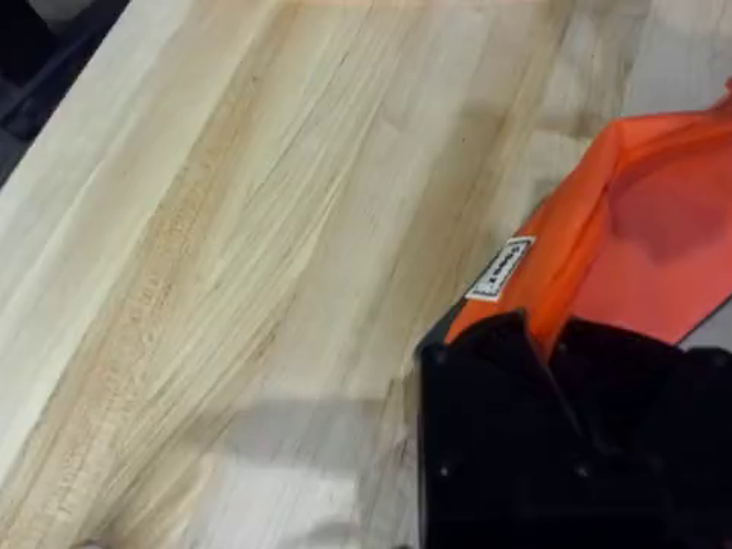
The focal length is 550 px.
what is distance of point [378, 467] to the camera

It's 26.4 cm away.

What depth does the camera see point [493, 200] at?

I'd estimate 30.8 cm.

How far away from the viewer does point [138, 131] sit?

I'd say 33.6 cm.

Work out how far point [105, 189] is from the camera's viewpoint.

It's roughly 32.4 cm from the lens.

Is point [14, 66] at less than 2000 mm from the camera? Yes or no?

Yes.

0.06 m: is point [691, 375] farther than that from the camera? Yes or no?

Yes.

